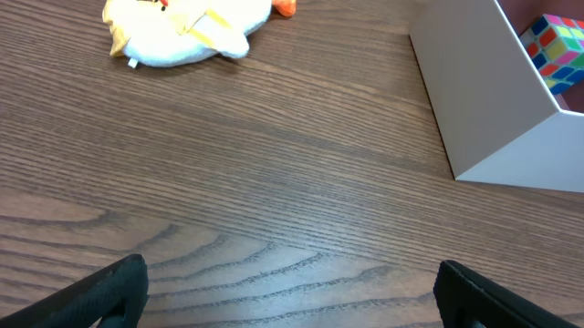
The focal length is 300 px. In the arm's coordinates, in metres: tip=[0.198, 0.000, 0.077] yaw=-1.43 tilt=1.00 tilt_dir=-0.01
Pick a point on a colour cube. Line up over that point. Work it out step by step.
Colour cube: at (552, 40)
Where the gripper would land: (256, 298)
Gap right in the image: about 0.280 m
Gap up in the image: about 0.244 m
Image right, in the arm's axes = (cos(yaw), sin(yaw)) = (cos(-1.43), sin(-1.43)) = (0.140, -0.990)
Image up, in the arm's axes = (-sin(yaw), cos(yaw)) = (0.990, 0.140)
Move = gap right * image right + gap up * image up = 0.280 * (0.140, -0.990) + 0.244 * (0.990, 0.140) = (0.281, -0.243) m
Target = tip + move = (0.198, 0.000) + (0.281, -0.243) = (0.479, -0.243) m
Distance to move = sqrt(0.281^2 + (-0.243)^2) = 0.371 m
Lined up before the move (within 0.02 m)? 0.371 >= 0.02, so no
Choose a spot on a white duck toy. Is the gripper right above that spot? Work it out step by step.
White duck toy: at (169, 32)
Where the gripper would land: (256, 298)
Gap right in the image: about -0.079 m
Gap up in the image: about 0.171 m
Image right, in the arm's axes = (cos(yaw), sin(yaw)) = (cos(-1.43), sin(-1.43)) = (0.140, -0.990)
Image up, in the arm's axes = (-sin(yaw), cos(yaw)) = (0.990, 0.140)
Move = gap right * image right + gap up * image up = -0.079 * (0.140, -0.990) + 0.171 * (0.990, 0.140) = (0.158, 0.102) m
Target = tip + move = (0.198, 0.000) + (0.158, 0.102) = (0.356, 0.102) m
Distance to move = sqrt(0.158^2 + 0.102^2) = 0.188 m
Lined up (within 0.02 m)? 0.188 >= 0.02, so no
